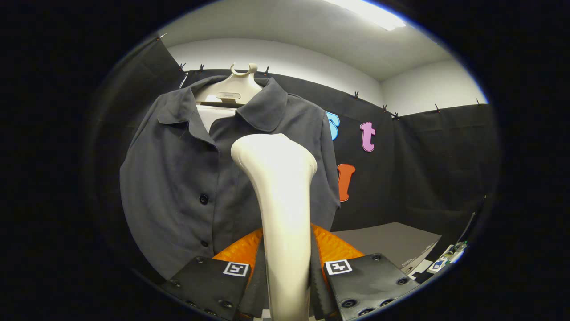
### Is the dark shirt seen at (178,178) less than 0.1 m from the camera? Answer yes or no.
no

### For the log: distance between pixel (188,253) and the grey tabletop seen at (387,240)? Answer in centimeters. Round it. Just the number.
62

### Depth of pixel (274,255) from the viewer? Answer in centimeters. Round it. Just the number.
9

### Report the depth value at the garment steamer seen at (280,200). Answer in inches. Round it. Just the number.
4

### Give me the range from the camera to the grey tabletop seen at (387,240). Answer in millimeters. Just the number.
387

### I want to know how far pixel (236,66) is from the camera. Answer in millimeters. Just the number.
1322

